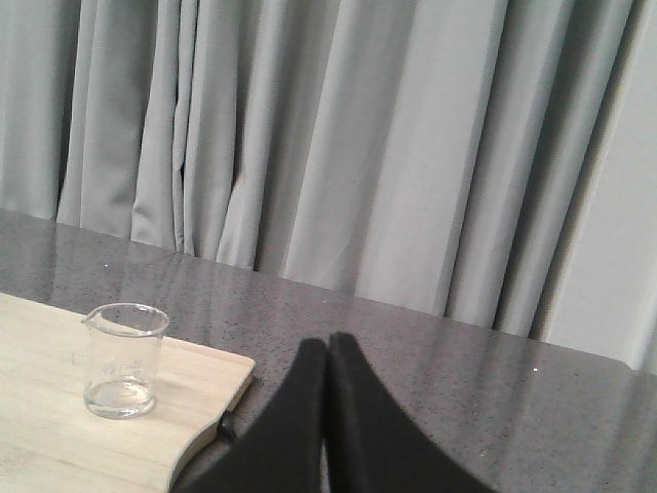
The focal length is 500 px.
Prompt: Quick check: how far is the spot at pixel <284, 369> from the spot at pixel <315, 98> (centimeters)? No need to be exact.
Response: My estimate is 41cm.

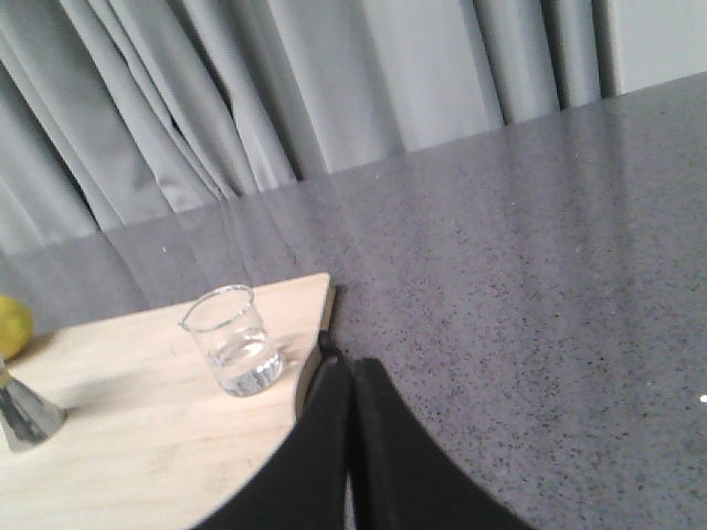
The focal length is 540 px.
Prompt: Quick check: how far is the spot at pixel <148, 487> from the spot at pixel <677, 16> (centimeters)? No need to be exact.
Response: My estimate is 72cm.

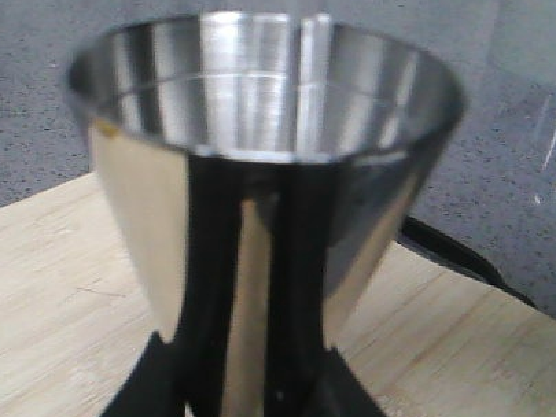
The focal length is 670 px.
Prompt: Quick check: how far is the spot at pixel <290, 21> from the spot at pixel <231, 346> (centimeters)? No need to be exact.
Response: My estimate is 6cm.

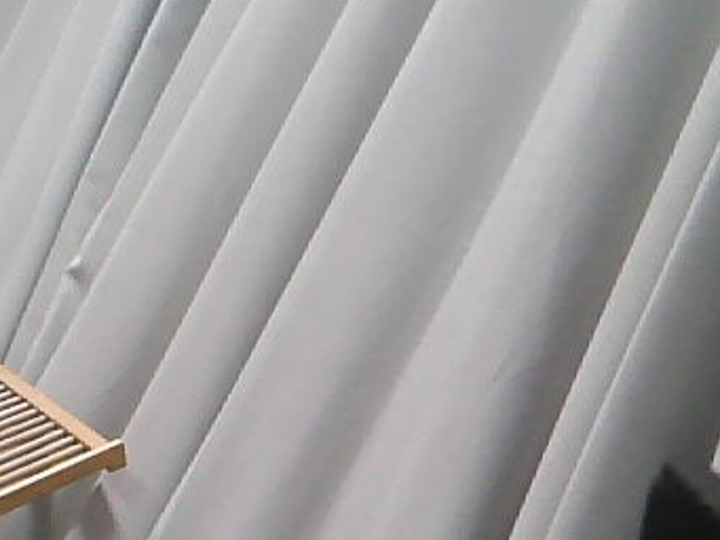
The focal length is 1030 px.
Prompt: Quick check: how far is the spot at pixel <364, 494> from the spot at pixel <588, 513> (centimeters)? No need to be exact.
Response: My estimate is 23cm.

